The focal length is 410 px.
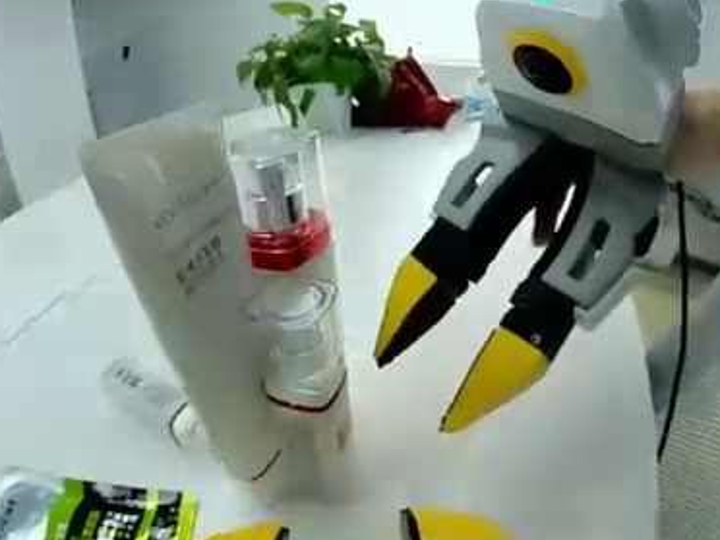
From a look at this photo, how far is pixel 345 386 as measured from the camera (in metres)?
0.165

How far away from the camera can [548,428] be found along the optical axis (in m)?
0.226

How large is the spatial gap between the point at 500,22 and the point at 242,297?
0.441 ft

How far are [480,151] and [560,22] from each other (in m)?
0.082

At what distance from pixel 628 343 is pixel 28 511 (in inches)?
18.24

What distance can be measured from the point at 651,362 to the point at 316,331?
0.284 m

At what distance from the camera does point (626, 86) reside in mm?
100

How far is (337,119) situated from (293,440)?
889mm

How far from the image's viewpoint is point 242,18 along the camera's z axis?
7.346 feet

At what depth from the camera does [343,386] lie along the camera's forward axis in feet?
0.530

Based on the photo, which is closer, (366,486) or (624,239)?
(624,239)

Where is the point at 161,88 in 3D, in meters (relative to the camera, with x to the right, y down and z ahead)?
(-1.433, -1.423, 2.611)

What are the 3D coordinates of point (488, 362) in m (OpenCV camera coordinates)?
(0.048, 0.033, 0.144)

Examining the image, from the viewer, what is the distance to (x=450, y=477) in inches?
7.98

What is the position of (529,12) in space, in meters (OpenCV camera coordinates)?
(0.055, -0.083, 0.103)

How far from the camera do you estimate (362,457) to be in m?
0.217

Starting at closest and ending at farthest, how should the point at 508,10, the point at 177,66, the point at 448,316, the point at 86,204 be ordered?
1. the point at 508,10
2. the point at 448,316
3. the point at 86,204
4. the point at 177,66

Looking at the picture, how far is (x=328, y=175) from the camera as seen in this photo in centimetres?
66.7

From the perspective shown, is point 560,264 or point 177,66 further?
point 177,66

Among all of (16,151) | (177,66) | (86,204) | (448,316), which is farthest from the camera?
(177,66)

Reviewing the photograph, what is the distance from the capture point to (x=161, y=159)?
0.345ft

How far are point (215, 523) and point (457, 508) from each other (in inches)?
5.12

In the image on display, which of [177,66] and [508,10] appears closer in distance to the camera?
[508,10]
